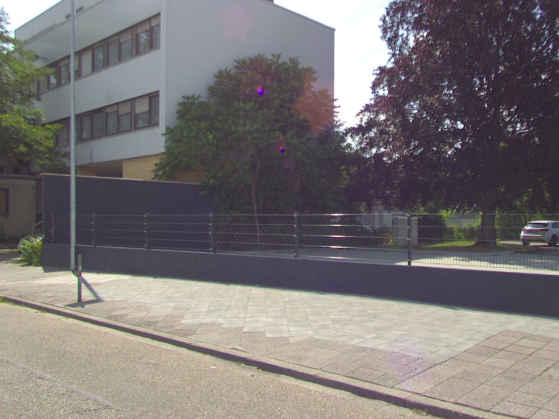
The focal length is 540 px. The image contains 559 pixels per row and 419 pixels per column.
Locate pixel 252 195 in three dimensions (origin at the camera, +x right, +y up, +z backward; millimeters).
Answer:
(-1269, 637, -26230)

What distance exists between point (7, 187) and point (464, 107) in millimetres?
25874

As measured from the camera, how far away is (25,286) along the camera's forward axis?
1235 centimetres

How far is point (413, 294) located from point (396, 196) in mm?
18071

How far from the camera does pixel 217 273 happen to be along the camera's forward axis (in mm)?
12033

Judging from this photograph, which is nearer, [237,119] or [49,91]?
[237,119]

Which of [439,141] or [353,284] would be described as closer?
[353,284]

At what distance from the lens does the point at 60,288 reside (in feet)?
38.0

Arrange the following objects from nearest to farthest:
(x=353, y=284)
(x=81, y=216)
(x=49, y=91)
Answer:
1. (x=353, y=284)
2. (x=81, y=216)
3. (x=49, y=91)

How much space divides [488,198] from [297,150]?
1071 cm

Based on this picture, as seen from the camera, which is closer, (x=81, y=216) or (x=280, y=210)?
(x=81, y=216)

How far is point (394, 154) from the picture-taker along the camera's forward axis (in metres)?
27.6

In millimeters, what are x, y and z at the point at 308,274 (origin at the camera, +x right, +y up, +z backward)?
(557, -1208, -10352)

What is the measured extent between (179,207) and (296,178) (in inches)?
376

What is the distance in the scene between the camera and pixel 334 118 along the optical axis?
26.8m

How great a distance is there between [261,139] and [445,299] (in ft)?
45.8

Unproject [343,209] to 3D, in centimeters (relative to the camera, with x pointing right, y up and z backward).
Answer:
(316, 1, -2646)

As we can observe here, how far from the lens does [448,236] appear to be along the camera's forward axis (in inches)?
1287

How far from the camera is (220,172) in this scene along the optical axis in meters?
21.8

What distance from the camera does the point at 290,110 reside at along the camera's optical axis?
25381 millimetres

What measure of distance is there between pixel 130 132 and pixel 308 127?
8.28 metres

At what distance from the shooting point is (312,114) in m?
25.5

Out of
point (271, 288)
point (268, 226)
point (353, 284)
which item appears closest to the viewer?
point (353, 284)
